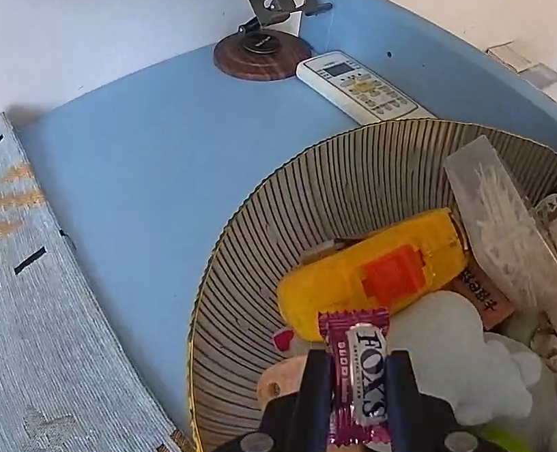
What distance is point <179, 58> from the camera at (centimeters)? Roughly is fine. 38
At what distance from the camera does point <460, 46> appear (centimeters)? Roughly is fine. 29
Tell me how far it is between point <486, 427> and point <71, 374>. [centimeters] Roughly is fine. 20
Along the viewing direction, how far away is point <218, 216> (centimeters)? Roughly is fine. 27
